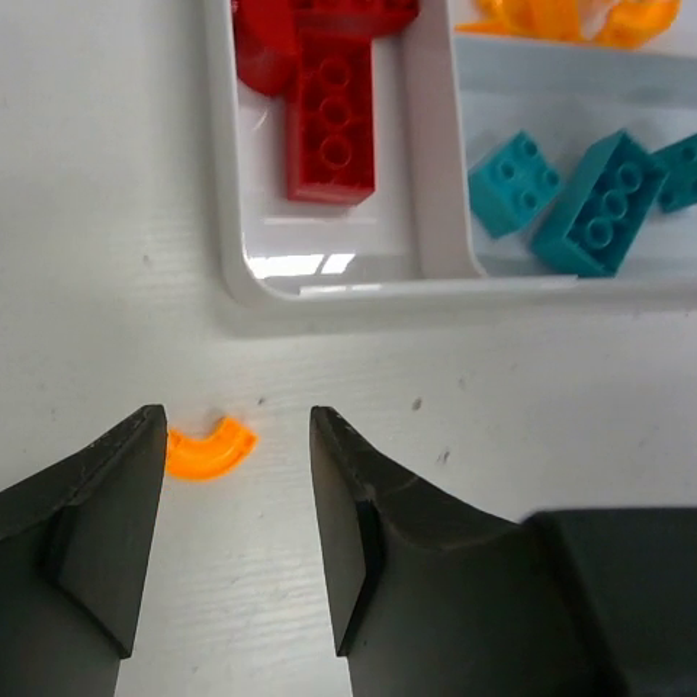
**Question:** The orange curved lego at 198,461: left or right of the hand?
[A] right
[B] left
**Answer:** B

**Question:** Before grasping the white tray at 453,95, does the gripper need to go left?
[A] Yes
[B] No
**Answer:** B

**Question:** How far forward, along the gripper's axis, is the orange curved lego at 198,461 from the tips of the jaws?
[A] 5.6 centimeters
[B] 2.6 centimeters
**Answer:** B

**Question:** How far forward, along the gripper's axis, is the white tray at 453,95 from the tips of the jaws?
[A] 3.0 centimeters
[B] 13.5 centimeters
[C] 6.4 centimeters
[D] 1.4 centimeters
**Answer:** B

